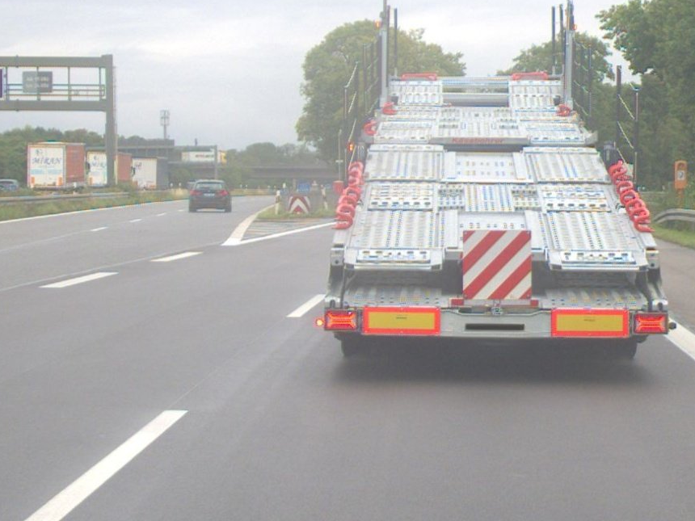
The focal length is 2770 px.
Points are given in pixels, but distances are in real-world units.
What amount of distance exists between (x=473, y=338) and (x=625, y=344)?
1.07m

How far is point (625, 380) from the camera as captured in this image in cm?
1959

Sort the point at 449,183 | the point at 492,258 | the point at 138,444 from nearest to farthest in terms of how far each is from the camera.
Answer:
the point at 138,444 → the point at 492,258 → the point at 449,183

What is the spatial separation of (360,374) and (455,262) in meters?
1.19

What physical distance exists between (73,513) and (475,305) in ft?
26.2

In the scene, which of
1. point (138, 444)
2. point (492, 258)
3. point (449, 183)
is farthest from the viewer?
point (449, 183)

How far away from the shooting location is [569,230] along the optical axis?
19.4 metres

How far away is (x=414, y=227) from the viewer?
2124 centimetres

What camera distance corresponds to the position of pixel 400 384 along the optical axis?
63.4ft

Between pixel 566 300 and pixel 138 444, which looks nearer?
pixel 138 444

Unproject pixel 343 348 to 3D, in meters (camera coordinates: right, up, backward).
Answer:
(-0.03, -0.61, -19.31)

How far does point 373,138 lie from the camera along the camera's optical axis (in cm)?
2614

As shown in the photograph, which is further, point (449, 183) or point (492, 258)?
point (449, 183)

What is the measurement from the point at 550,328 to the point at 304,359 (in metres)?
1.75

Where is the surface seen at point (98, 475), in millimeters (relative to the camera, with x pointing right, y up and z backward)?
(-1206, -1035, -13509)

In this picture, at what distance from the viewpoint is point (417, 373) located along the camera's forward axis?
1989cm

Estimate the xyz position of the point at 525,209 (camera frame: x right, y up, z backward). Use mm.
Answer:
(1436, 406, -22270)

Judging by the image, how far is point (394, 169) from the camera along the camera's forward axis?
80.6ft

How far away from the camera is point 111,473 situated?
13.8 m

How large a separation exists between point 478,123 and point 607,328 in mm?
10485

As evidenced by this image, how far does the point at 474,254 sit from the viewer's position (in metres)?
19.9

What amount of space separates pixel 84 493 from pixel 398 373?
714 cm

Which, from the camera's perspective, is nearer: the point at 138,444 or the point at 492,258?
the point at 138,444
